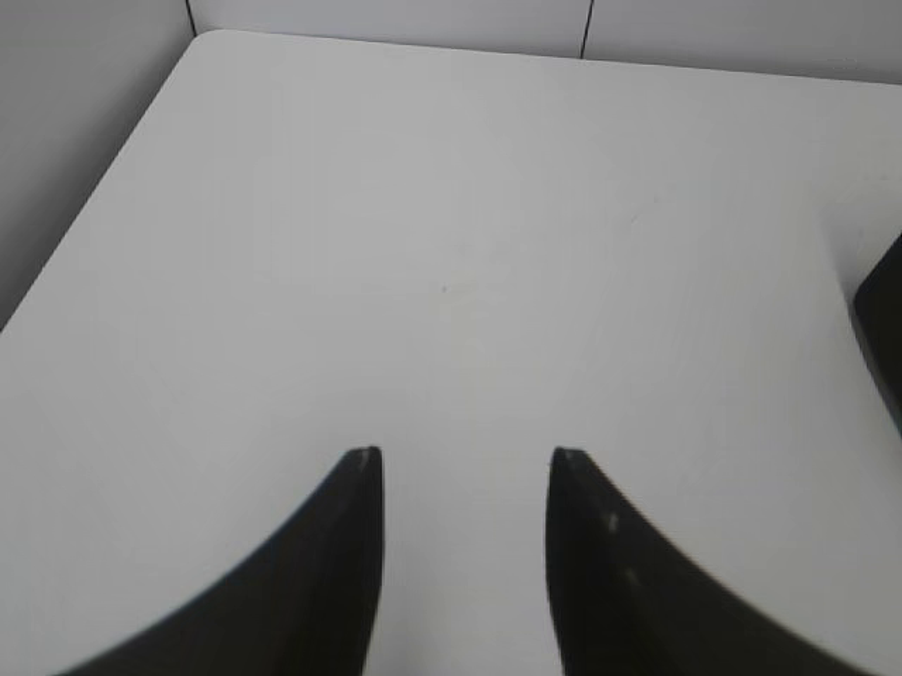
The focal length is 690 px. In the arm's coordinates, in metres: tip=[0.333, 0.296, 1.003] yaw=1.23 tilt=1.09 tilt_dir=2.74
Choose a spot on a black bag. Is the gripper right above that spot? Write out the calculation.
Black bag: pixel (881, 331)
Going straight down, the gripper lands: below the picture
Offset right in the picture ≈ 0.263 m
Offset up in the picture ≈ 0.208 m
Picture right, in the arm's axes = (cos(yaw), sin(yaw)) = (cos(1.23), sin(1.23)) = (0.334, 0.942)
Picture up, in the arm's axes = (-sin(yaw), cos(yaw)) = (-0.942, 0.334)
Move = offset right * picture right + offset up * picture up = 0.263 * (0.334, 0.942) + 0.208 * (-0.942, 0.334) = (-0.108, 0.317) m
Goal = tip + move = (0.333, 0.296) + (-0.108, 0.317) = (0.225, 0.613) m
Length of the move = sqrt((-0.108)^2 + 0.317^2) = 0.335 m
Lined up (within 0.02 m)? 0.335 >= 0.02, so no
